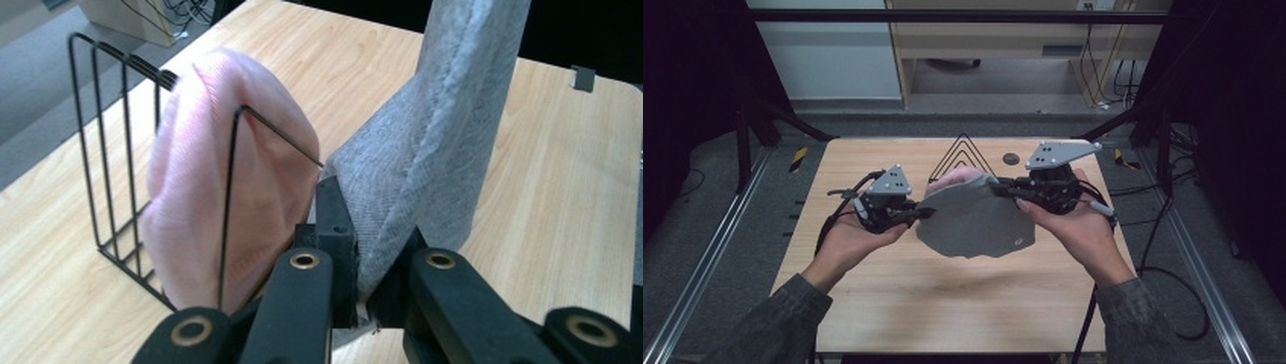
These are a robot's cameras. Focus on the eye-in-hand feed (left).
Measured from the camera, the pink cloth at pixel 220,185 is 0.186 m away.
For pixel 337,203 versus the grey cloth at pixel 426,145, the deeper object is pixel 337,203.
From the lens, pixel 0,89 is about 1.432 m away.
